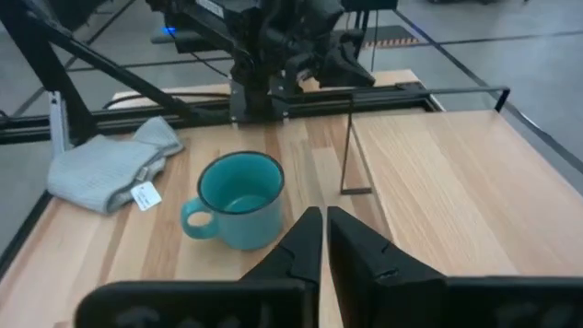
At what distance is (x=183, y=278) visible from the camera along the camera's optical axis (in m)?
0.394

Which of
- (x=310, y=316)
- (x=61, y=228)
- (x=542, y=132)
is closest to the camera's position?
(x=310, y=316)

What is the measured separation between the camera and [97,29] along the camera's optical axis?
3575 millimetres

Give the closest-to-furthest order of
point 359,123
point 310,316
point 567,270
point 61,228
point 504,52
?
1. point 310,316
2. point 567,270
3. point 359,123
4. point 61,228
5. point 504,52

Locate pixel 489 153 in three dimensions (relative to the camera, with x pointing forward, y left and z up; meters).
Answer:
(0.335, -0.225, 0.012)

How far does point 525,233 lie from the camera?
0.846ft

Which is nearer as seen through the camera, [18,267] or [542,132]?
[18,267]

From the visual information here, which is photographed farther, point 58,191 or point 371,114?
point 371,114

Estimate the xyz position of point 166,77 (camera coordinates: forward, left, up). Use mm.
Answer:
(2743, 1144, 788)

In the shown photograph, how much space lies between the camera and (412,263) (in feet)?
0.214

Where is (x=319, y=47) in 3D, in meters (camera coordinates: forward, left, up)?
(0.420, -0.039, 0.164)

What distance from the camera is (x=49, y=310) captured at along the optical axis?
0.368 meters

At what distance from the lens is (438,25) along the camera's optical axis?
3.359 meters

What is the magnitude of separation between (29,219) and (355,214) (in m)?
0.509

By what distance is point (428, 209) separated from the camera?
280 millimetres

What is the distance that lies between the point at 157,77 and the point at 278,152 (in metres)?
2.605

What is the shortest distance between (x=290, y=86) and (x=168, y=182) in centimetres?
27.3

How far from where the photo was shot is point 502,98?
15.22 inches

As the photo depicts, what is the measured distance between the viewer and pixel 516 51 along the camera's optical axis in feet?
9.349

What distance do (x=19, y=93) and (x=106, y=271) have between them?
314.3cm

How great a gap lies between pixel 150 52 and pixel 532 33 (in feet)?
13.169

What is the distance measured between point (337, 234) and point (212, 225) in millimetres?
363

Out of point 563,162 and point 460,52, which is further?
point 460,52
